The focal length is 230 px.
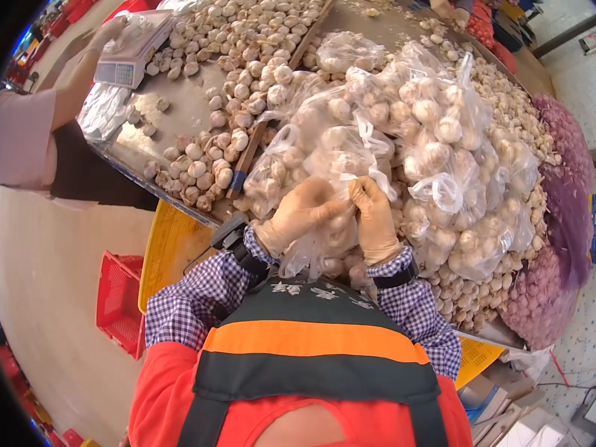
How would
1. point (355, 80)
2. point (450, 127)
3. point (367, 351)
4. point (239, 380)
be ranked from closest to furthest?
point (239, 380) → point (367, 351) → point (450, 127) → point (355, 80)

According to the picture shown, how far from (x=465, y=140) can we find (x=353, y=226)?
27.2 cm

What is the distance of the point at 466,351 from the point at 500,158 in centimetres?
105.0

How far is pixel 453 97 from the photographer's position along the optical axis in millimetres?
299

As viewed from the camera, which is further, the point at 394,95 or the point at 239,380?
the point at 394,95

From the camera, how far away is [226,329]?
22.4cm

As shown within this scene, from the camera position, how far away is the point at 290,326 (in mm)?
226

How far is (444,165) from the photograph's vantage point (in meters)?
0.33

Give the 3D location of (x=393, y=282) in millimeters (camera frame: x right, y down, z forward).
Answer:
(152, 95, 338)

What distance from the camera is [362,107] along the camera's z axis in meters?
0.38

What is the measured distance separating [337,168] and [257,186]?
0.18 m

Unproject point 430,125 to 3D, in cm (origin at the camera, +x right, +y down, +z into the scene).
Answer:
(24.3, -18.6, 34.9)

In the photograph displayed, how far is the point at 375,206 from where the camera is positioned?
32.0 cm

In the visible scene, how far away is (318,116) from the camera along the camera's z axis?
418 mm

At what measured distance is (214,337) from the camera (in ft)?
0.71

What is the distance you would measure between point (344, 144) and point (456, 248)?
31.0 cm

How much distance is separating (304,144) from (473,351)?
1.25 m

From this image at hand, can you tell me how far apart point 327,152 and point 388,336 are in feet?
1.11

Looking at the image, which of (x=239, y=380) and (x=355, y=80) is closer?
(x=239, y=380)

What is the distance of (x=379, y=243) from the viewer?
1.051ft

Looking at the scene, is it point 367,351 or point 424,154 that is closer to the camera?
point 367,351

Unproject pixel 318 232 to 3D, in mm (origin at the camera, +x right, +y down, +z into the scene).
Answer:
(36, 16, 402)

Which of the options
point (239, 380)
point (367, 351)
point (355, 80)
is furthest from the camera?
point (355, 80)
